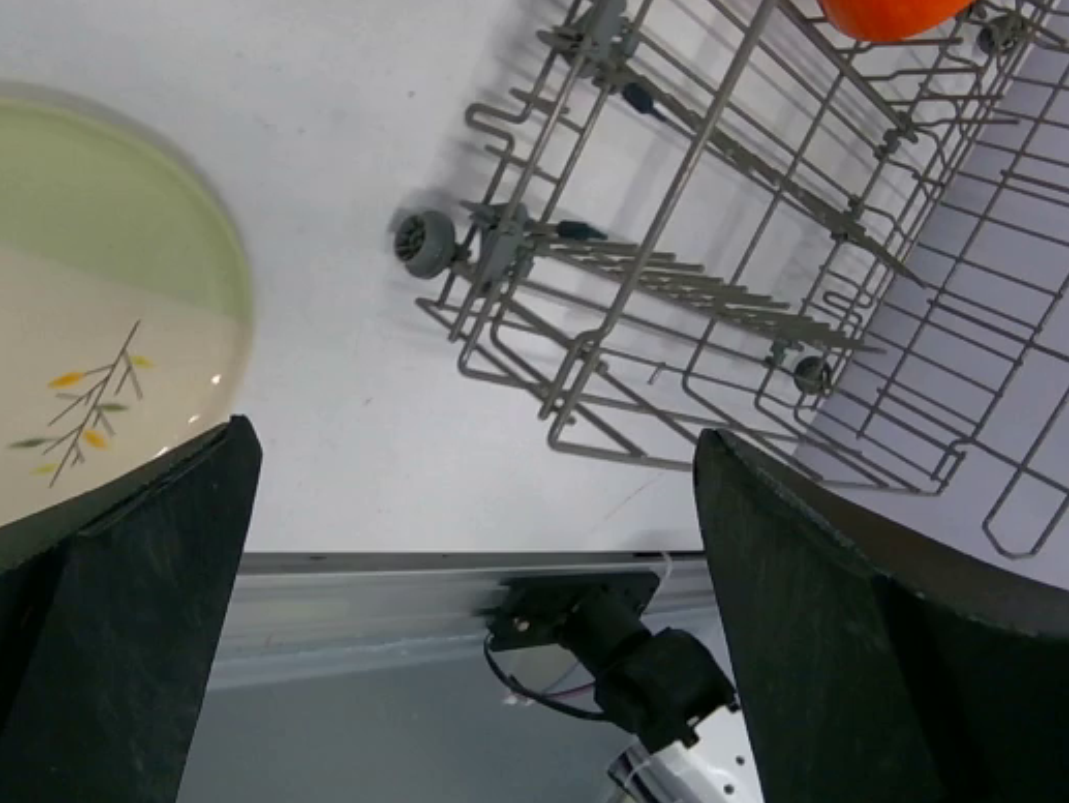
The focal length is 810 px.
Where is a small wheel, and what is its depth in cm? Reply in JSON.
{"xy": [422, 241], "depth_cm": 41.0}
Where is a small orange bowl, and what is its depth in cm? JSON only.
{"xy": [877, 3], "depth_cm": 42.5}
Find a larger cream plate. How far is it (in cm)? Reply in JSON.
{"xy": [50, 288], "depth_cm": 33.8}
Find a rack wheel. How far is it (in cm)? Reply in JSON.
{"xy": [813, 375], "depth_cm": 71.9}
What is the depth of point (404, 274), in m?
0.451
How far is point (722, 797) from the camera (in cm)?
58.3
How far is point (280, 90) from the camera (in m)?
0.363
